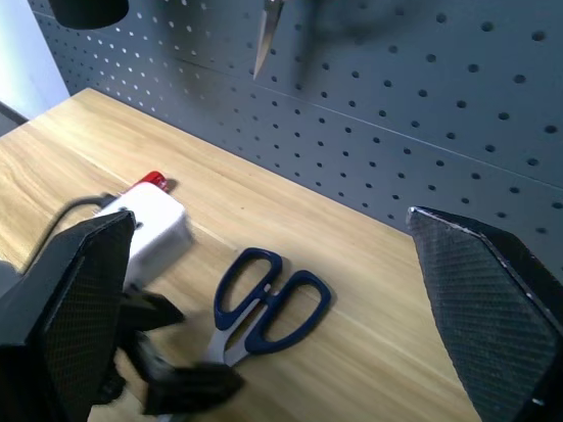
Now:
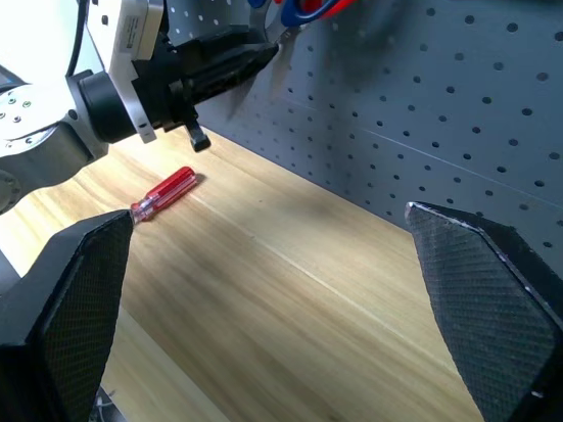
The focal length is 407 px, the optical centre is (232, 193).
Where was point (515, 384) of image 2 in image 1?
on the gripper
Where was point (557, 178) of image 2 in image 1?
out of view
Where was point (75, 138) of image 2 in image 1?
moved
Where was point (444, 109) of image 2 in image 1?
[463, 94]
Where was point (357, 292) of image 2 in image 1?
[363, 312]
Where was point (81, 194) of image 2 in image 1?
[32, 208]
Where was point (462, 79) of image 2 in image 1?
[488, 54]
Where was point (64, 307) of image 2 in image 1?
on the gripper
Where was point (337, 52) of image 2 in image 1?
[332, 30]
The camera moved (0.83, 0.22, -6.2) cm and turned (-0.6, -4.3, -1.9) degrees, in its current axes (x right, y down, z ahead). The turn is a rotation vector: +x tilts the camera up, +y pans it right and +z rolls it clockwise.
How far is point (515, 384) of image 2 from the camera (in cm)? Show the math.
In image 1: it moves with the camera, so can't triangulate
Depth: about 6.5 cm
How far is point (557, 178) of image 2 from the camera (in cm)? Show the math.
In image 1: out of view, so can't triangulate
Depth: about 28.5 cm
